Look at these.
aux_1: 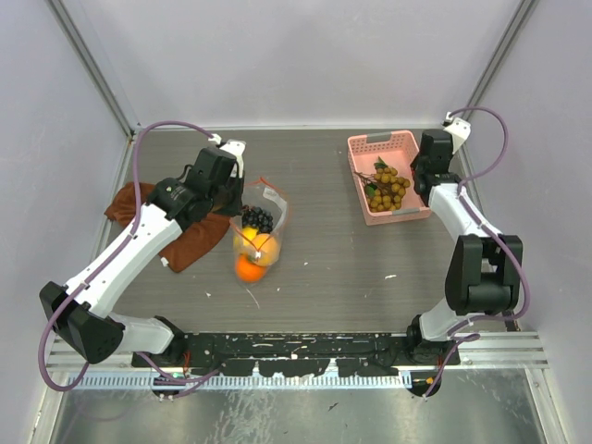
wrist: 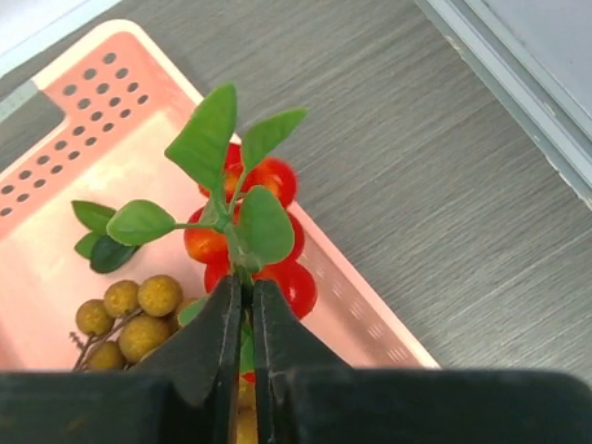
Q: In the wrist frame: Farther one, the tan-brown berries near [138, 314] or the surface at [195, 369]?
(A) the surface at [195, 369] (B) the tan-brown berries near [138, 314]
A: B
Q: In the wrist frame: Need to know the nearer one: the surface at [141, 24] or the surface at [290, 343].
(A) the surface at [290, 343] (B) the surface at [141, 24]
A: A
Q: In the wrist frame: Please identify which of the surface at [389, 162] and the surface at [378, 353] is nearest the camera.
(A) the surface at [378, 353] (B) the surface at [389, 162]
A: A
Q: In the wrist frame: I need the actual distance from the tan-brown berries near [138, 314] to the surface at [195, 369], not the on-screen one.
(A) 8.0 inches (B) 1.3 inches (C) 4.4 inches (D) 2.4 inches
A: A
